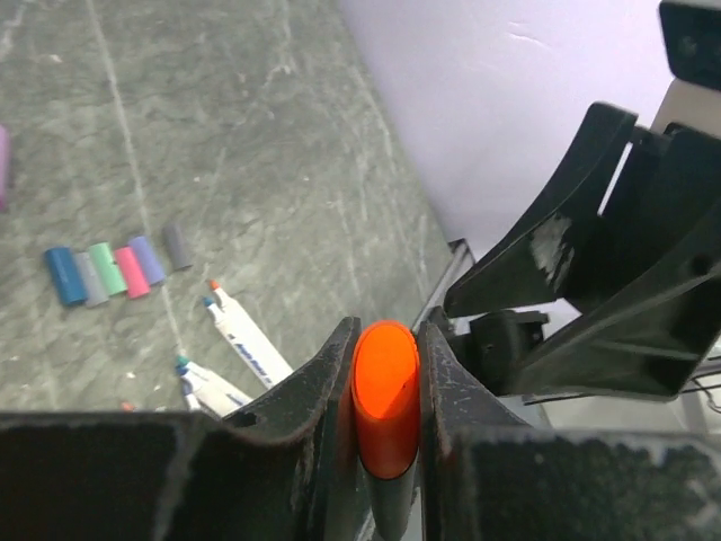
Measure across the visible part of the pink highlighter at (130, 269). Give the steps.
Real size ~ 3.1 cm
Opposite edges: (123, 247), (139, 296)
Size in the image = sqrt((139 - 123)**2 + (296 - 247)**2) = 52 px
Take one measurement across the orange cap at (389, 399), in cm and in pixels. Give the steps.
Real size ~ 1.1 cm
Opposite edges: (354, 400), (418, 399)
Size in the image = sqrt((418 - 354)**2 + (400 - 399)**2) = 64 px
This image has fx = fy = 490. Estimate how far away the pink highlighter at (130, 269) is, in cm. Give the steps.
Distance from the camera = focal length * real size / size in the image = 490 * 3.1 / 52 = 29.2 cm
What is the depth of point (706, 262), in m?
0.173
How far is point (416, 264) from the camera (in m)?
0.648
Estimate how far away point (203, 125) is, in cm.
38.5
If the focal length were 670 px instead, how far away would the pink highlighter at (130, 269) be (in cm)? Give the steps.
Distance from the camera = focal length * real size / size in the image = 670 * 3.1 / 52 = 39.9 cm
